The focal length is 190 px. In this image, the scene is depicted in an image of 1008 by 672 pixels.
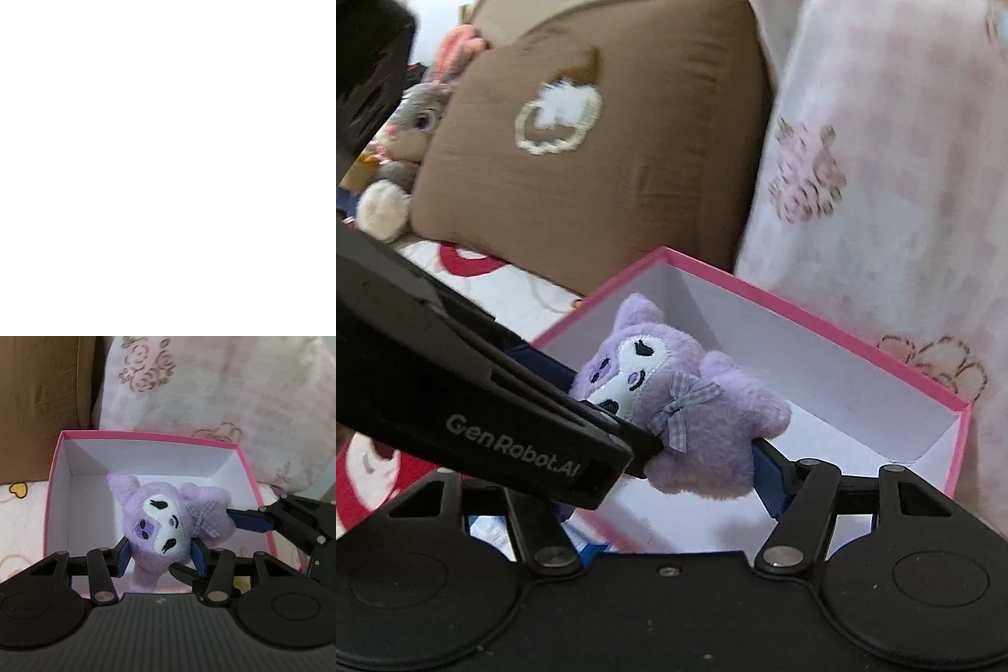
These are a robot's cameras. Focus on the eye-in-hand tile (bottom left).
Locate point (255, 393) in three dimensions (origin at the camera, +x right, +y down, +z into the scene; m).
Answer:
(0.132, -0.164, 0.235)

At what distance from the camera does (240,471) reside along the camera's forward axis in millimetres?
308

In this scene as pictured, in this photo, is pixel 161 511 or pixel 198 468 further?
pixel 198 468

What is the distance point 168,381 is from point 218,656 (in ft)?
0.828

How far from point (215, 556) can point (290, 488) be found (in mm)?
458

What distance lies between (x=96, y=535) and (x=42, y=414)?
0.612ft

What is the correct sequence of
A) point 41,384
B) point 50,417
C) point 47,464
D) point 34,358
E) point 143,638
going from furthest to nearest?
1. point 47,464
2. point 50,417
3. point 41,384
4. point 34,358
5. point 143,638

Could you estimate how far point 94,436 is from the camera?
0.234 metres

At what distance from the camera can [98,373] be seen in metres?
0.213

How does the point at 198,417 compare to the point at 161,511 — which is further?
the point at 198,417

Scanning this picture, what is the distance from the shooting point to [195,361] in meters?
0.187

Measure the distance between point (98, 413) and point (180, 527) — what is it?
8.57 inches

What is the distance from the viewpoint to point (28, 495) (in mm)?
260

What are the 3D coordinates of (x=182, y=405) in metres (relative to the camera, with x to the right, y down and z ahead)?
(0.020, -0.132, 0.237)

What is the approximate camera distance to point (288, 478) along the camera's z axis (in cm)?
40.8

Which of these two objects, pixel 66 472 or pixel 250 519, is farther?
pixel 66 472

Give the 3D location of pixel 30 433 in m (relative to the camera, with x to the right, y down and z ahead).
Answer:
(-0.175, -0.089, 0.190)

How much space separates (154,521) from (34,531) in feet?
0.739

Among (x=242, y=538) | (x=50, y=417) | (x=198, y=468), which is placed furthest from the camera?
(x=198, y=468)

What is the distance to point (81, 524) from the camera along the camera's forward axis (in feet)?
0.898

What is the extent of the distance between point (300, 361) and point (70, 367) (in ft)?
1.066

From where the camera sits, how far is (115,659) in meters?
0.036

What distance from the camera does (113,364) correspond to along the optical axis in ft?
0.624
